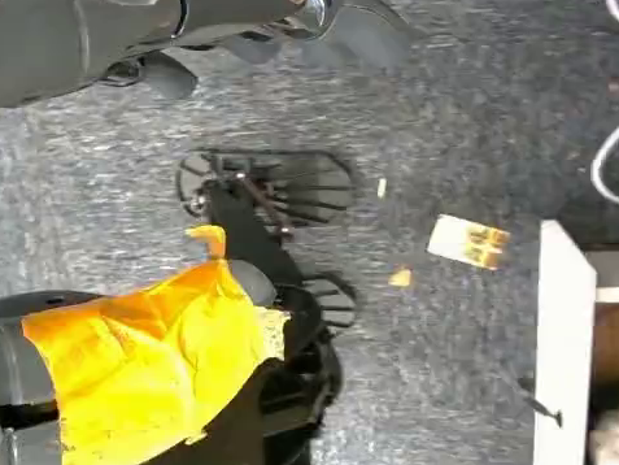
Range to the point at 413,451? Give it in millimeters. Number only.
862

Please estimate how far the point at 483,242 lies from the point at 347,165. Give it in millimeters. Number only.
196

Which one is more distant from the lens: the point at 347,165 or the point at 426,421?
point at 426,421

Tell which is farther away: the point at 75,266 or the point at 313,216.
point at 75,266

How far off is the point at 413,451 from the point at 388,279? Give it in millimeters. Number only.
288

Measure the point at 313,216 to the point at 75,266, straight line. Give it in millimeters. Number only.
399

For this image, is the point at 388,279 less than 370mm away from the camera? (yes/no)
no

How far off is the point at 483,242 from whoever took this picture? Give it in millimeters. Number only.
714

